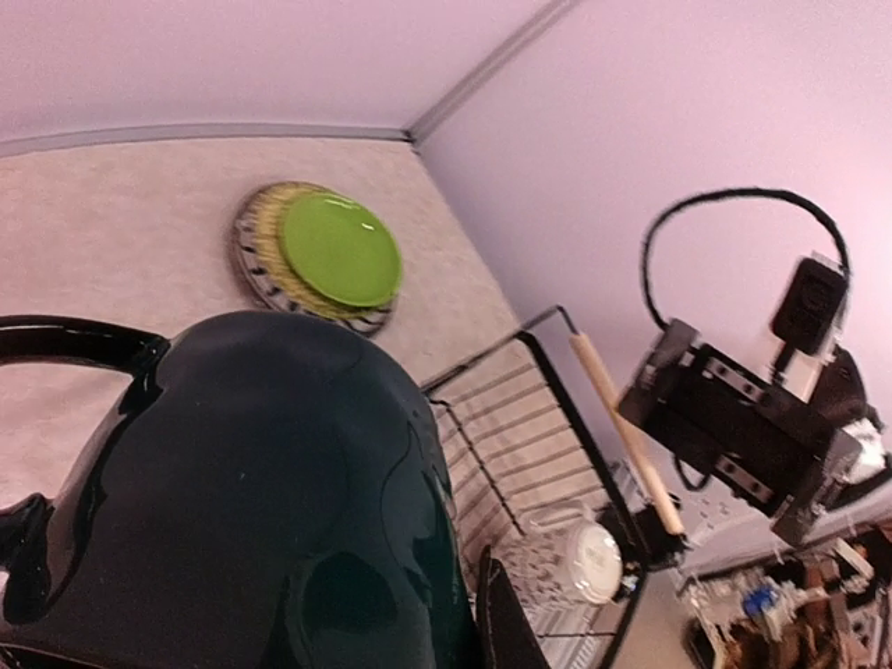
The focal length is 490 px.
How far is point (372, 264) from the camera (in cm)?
54.1
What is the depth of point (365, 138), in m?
0.785
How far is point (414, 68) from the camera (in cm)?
69.8
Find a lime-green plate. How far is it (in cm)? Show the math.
Location: (339, 247)
Edges: (287, 211), (396, 289)
Span in pixels = √((396 − 287)² + (289 − 211)²) = 134 px
Actual span ≈ 14.8 cm
Depth = focal length × actual span ÷ span in pixels = 490 × 14.8 ÷ 134 = 54.1 cm
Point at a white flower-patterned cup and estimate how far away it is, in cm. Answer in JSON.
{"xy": [567, 565], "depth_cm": 41.1}
